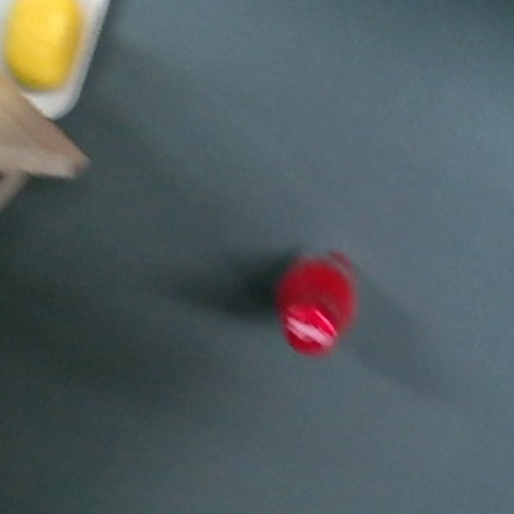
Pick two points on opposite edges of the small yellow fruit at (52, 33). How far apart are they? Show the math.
Physical size ≈ 5.0 cm
Endpoints: (8, 21), (78, 41)
Apparent size = √((78 − 8)² + (41 − 21)²) = 73 px
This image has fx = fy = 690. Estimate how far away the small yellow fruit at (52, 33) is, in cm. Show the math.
Depth = focal length × physical size ÷ apparent size = 690 × 5.0 ÷ 73 = 47.3 cm
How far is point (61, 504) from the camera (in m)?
0.645
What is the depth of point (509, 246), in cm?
54.5
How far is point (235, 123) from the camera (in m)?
0.538
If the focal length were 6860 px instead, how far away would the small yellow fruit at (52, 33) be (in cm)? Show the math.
Depth = focal length × physical size ÷ apparent size = 6860 × 5.0 ÷ 73 = 469.9 cm
